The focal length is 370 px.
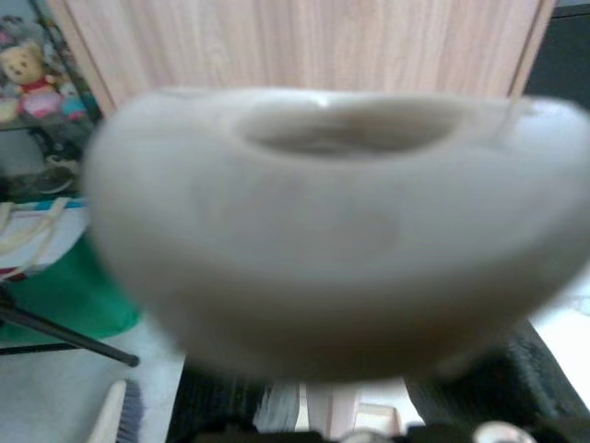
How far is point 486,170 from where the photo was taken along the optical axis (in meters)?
0.11

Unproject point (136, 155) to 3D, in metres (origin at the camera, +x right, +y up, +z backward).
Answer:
(-0.051, 0.019, -0.118)

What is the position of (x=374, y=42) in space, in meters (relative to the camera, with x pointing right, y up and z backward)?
(0.092, 0.204, -0.439)

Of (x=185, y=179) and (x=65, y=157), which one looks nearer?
(x=185, y=179)

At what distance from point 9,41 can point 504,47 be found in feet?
3.22

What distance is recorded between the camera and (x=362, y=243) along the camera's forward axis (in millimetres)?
80

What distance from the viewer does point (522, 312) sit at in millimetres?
72

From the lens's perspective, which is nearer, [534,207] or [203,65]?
[534,207]

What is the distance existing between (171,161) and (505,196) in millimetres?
93

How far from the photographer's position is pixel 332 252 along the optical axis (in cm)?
7.6

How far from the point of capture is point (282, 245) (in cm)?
7.8

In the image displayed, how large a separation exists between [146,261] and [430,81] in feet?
1.58

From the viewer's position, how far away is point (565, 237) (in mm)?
87

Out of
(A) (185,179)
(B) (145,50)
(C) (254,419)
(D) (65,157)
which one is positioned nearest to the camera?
(C) (254,419)

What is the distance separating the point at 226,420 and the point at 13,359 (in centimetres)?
102.7

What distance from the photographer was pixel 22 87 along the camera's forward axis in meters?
0.75

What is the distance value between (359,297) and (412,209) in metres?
0.03

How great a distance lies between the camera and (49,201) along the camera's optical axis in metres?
0.83

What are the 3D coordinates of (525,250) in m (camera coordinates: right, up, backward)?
(0.048, -0.007, -0.078)

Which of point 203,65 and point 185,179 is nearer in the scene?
point 185,179

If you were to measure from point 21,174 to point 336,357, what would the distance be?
114.3cm

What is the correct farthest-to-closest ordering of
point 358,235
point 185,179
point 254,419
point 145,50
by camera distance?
point 145,50 → point 185,179 → point 358,235 → point 254,419

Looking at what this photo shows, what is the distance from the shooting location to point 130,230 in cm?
8.9
